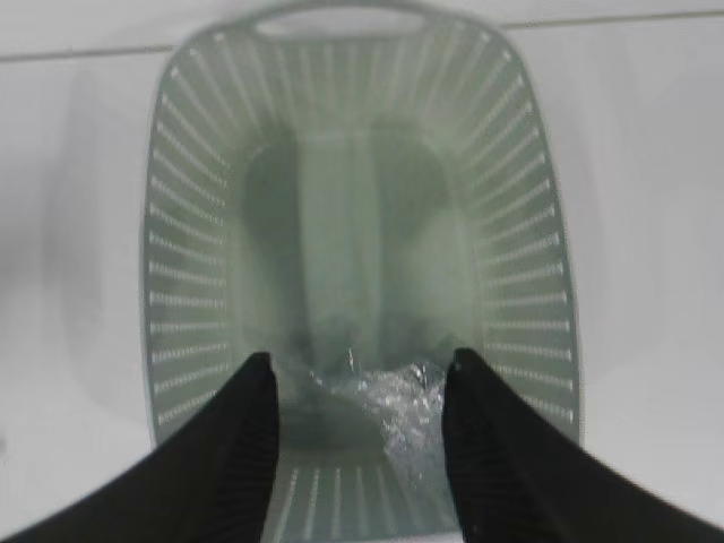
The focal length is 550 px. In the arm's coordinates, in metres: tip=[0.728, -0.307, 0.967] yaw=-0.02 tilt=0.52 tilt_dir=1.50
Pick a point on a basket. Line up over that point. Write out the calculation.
Basket: pixel (181, 260)
Spot straight below the gripper: (343, 328)
Error right in the image ≈ -0.070 m
Error up in the image ≈ 0.033 m
Image right, in the arm's axes = (cos(yaw), sin(yaw)) = (cos(-0.02), sin(-0.02)) = (1.000, -0.020)
Image up, in the arm's axes = (-sin(yaw), cos(yaw)) = (0.020, 1.000)
Move = error right × image right + error up × image up = -0.070 × (1.000, -0.020) + 0.033 × (0.020, 1.000) = (-0.069, 0.034) m
New position = tip + move = (0.728, -0.307) + (-0.069, 0.034) = (0.659, -0.273) m
Distance to move = √((-0.069)² + 0.034²) = 0.077 m
Lined up before moving (within 0.02 m)? 0.077 ≥ 0.02, so no
